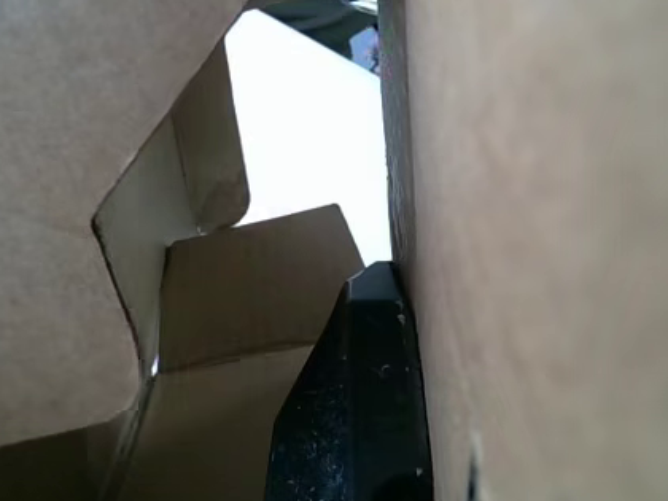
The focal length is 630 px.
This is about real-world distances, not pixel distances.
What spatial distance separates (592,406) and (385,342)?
25 millimetres

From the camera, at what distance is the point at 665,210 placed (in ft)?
0.146

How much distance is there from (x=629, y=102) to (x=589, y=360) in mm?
20

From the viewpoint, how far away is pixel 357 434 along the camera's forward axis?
0.206ft

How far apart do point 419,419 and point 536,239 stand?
22mm

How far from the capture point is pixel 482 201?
0.199 feet

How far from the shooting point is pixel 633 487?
0.046 metres

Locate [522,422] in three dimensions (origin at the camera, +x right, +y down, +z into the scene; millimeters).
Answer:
(17, 15, 57)

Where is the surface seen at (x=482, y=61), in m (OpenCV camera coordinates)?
(0.014, -0.017, 0.057)

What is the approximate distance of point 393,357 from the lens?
67 mm

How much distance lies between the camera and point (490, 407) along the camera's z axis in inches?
2.47

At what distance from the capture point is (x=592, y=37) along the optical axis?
0.144ft

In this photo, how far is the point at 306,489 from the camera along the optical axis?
6.2 centimetres

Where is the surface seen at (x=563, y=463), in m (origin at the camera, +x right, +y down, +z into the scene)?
(0.018, 0.017, 0.050)

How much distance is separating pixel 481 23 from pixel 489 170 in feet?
0.044

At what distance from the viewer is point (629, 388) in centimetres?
4.5

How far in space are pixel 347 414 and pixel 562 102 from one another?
1.44 inches
